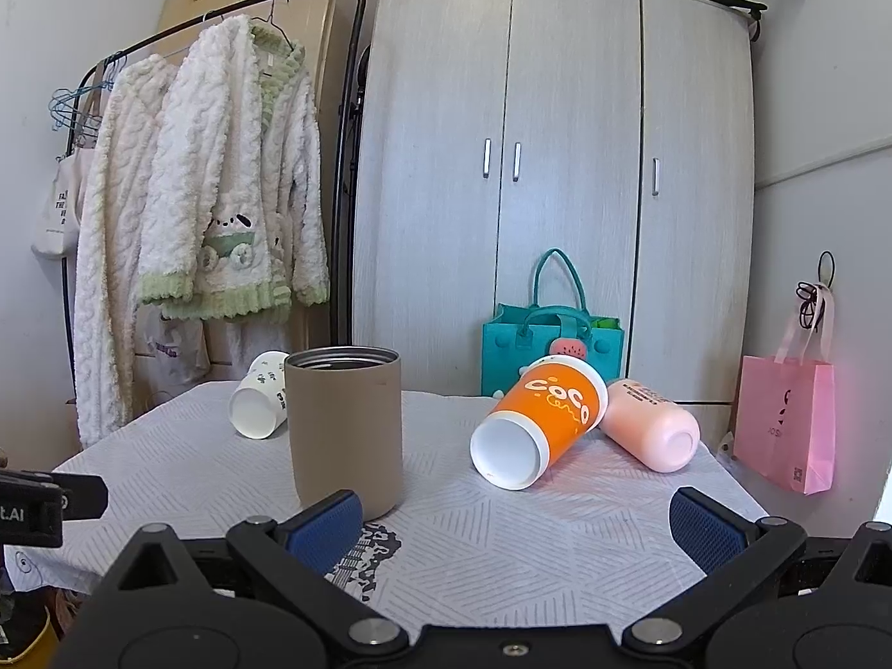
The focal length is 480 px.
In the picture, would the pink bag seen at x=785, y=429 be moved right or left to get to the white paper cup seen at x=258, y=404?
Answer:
left
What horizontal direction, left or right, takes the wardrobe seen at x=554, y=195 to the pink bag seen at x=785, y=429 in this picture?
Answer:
right
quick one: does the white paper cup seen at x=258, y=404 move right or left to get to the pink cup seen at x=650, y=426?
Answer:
right
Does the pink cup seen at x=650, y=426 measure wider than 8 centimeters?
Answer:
no
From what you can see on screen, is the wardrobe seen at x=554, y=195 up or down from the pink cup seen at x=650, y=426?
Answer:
up
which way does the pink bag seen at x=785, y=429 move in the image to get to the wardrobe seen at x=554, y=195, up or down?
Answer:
up
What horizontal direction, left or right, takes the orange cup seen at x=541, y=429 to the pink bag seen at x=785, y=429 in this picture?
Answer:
right
